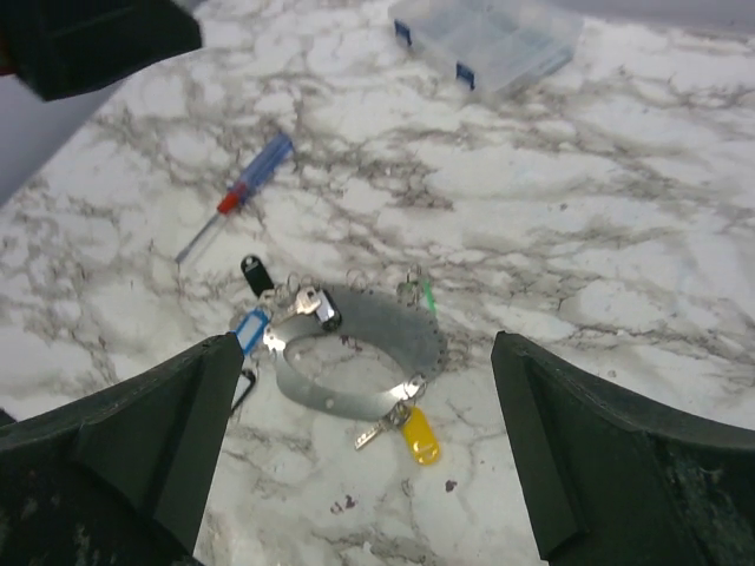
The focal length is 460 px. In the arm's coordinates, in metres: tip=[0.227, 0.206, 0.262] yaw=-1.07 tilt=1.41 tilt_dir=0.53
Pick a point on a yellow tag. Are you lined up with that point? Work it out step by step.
Yellow tag: at (420, 439)
Spot straight below the gripper: (433, 470)
Error right in the picture ≈ -0.008 m
Error up in the picture ≈ 0.023 m
Picture right, in the arm's axes = (cos(yaw), sin(yaw)) = (cos(-1.07), sin(-1.07)) = (0.480, -0.877)
Picture up, in the arm's axes = (-sin(yaw), cos(yaw)) = (0.877, 0.480)
Move = error right × picture right + error up × picture up = -0.008 × (0.480, -0.877) + 0.023 × (0.877, 0.480) = (0.016, 0.018) m
Target = tip + move = (0.227, 0.206) + (0.016, 0.018) = (0.243, 0.224) m
Distance to move = √(0.016² + 0.018²) = 0.024 m
Lined up (within 0.02 m)? 0.024 ≥ 0.02, so no
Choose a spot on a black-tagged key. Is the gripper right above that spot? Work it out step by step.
Black-tagged key: at (253, 268)
Spot straight below the gripper: (433, 470)
Error right in the picture ≈ -0.167 m
Error up in the picture ≈ 0.195 m
Picture right, in the arm's axes = (cos(yaw), sin(yaw)) = (cos(-1.07), sin(-1.07)) = (0.480, -0.877)
Picture up, in the arm's axes = (-sin(yaw), cos(yaw)) = (0.877, 0.480)
Move = error right × picture right + error up × picture up = -0.167 × (0.480, -0.877) + 0.195 × (0.877, 0.480) = (0.091, 0.240) m
Target = tip + move = (0.227, 0.206) + (0.091, 0.240) = (0.318, 0.446) m
Distance to move = √(0.091² + 0.240²) = 0.257 m
Lined up (within 0.02 m)? 0.257 ≥ 0.02, so no
